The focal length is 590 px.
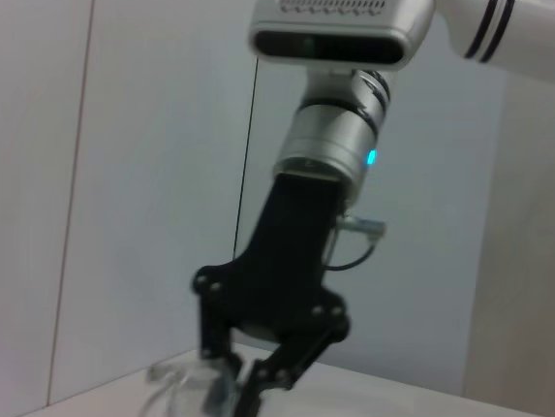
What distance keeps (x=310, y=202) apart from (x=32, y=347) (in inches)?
14.49

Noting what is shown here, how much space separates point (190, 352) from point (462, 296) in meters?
0.407

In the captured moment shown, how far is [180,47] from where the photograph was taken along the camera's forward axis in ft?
2.451

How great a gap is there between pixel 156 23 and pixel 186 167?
190mm

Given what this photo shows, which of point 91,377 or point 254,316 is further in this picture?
point 91,377

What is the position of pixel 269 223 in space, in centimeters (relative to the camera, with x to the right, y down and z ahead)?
(-0.5, 0.9, 36.0)

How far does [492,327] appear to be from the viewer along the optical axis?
1244mm

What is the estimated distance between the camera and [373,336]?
0.898 m

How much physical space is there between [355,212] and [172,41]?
0.370 metres

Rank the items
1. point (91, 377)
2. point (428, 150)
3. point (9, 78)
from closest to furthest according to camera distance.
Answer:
point (9, 78) → point (91, 377) → point (428, 150)

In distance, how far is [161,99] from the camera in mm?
723

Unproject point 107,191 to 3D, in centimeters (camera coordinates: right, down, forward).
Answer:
(-18.6, -1.9, 65.2)

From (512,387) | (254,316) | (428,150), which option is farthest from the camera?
(512,387)

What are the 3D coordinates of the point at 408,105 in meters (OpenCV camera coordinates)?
(0.195, -0.154, 0.884)

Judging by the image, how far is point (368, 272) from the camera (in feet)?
2.952

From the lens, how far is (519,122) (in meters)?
1.223

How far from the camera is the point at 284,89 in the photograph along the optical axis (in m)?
0.941

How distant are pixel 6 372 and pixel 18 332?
38 millimetres

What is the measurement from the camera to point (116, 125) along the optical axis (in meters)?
0.652

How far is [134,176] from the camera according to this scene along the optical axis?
691mm

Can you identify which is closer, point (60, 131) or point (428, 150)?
point (60, 131)

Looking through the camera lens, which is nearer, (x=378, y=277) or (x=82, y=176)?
(x=82, y=176)

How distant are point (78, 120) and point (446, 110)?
1.721 ft
